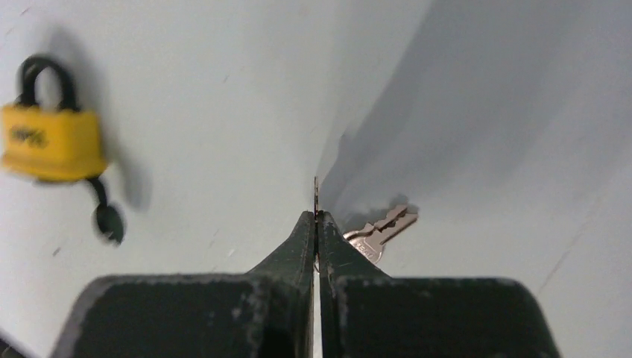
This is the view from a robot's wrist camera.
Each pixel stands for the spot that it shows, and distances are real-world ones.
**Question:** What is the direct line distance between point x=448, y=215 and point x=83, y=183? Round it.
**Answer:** ~22 centimetres

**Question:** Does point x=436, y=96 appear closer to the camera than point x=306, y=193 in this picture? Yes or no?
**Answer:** yes

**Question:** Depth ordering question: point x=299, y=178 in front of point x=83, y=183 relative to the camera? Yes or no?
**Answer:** yes

